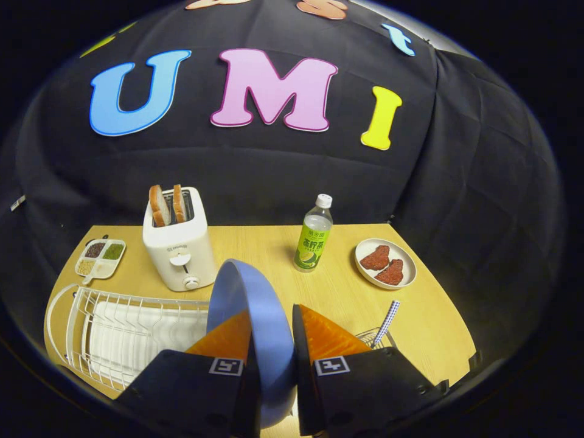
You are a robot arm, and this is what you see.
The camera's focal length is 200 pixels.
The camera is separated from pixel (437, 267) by 75.3 cm.
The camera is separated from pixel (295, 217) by 69.8 cm.
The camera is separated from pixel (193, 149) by 44.5 cm.
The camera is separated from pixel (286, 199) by 63.9 cm.
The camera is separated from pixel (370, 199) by 79.7 cm.
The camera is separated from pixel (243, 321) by 10.6 cm.
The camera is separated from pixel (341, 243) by 55.8 cm.
